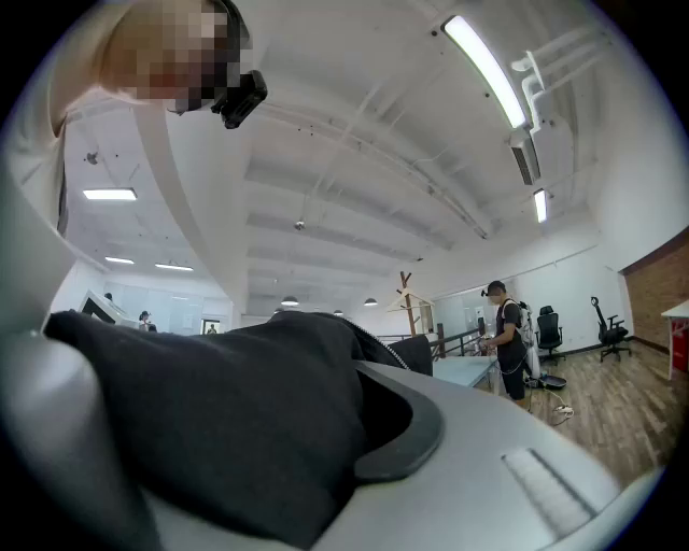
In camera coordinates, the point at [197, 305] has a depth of 4.5 meters.
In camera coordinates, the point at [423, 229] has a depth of 4.0 meters.
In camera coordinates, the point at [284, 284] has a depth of 6.6 meters.
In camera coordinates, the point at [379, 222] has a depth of 3.5 meters.
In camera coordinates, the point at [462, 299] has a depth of 4.9 meters.
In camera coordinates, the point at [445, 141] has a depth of 1.6 meters.
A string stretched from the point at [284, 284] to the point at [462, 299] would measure 6.8 meters.
